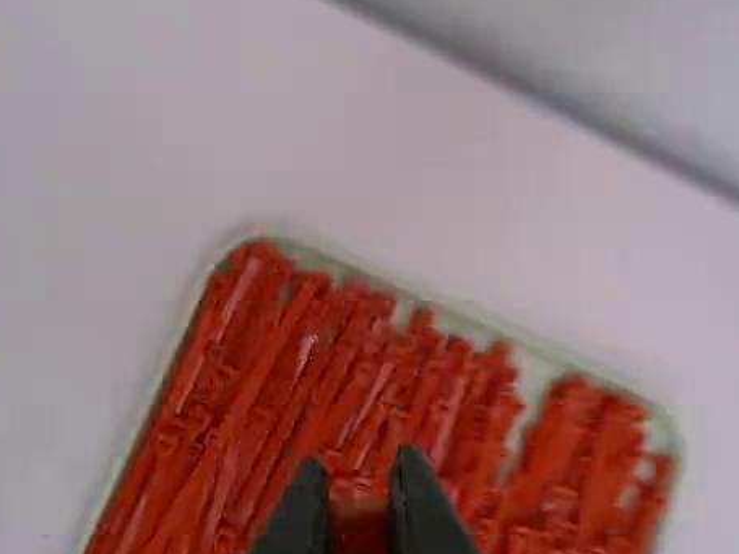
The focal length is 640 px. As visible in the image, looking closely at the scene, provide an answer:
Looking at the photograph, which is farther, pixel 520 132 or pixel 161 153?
pixel 520 132

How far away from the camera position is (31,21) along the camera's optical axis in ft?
0.980

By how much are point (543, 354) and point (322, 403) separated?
119mm

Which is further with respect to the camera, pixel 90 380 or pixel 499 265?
pixel 499 265

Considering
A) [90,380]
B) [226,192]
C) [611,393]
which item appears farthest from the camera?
[611,393]

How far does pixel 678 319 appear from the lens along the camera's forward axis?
14.27 inches

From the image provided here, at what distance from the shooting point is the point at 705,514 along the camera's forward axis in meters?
0.353

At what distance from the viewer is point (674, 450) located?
1.138ft

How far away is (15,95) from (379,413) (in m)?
0.230

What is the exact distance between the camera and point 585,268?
353 millimetres

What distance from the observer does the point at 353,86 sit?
333 millimetres

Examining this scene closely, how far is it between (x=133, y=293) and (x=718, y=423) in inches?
12.71

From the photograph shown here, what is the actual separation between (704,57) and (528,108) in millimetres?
90

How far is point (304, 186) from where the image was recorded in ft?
1.054

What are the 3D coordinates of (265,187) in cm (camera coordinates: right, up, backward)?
(-5.2, 4.5, -31.6)

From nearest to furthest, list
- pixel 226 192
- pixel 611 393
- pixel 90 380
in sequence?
pixel 90 380
pixel 226 192
pixel 611 393

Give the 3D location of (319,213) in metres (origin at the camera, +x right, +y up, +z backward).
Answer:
(-0.026, 0.032, -0.321)

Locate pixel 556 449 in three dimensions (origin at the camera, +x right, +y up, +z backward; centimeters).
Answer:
(9.5, -8.7, -32.6)

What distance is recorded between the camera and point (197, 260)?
305 millimetres

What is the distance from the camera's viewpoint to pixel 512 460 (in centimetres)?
32.5

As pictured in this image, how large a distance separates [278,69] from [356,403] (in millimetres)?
174

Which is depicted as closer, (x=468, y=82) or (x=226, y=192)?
(x=226, y=192)

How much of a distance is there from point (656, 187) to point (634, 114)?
0.045 metres
